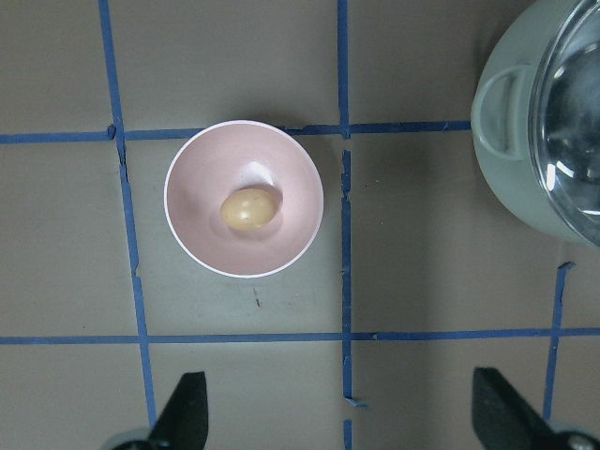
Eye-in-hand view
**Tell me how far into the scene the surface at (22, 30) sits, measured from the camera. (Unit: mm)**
434 mm

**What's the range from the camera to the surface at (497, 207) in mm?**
464 mm

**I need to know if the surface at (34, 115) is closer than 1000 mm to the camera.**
Yes

